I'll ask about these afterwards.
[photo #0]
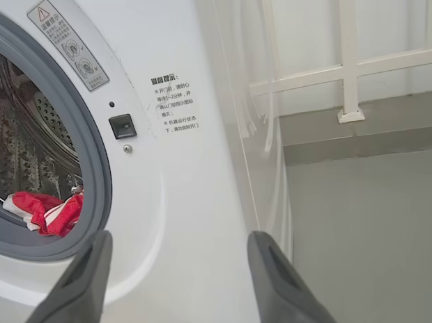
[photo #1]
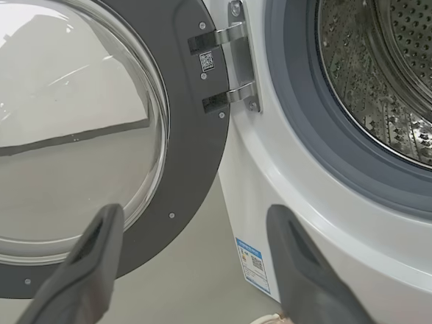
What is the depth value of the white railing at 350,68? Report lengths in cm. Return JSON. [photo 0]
{"estimate_cm": 94}

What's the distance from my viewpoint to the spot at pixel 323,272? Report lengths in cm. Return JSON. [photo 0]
{"estimate_cm": 66}

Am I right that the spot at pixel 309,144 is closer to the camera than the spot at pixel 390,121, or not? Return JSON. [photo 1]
{"estimate": true}

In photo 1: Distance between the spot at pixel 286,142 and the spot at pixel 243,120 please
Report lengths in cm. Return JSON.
{"estimate_cm": 7}

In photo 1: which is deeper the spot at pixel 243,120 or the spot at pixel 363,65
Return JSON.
{"estimate": "spot at pixel 363,65"}

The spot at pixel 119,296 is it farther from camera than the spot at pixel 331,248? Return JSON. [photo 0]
{"estimate": false}

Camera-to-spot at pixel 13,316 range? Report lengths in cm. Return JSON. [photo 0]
{"estimate_cm": 46}

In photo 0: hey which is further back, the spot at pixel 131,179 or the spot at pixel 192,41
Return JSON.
{"estimate": "spot at pixel 131,179"}

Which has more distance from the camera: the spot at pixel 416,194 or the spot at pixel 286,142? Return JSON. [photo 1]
{"estimate": "spot at pixel 286,142"}

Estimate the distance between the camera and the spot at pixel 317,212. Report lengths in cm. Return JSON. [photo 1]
{"estimate_cm": 46}

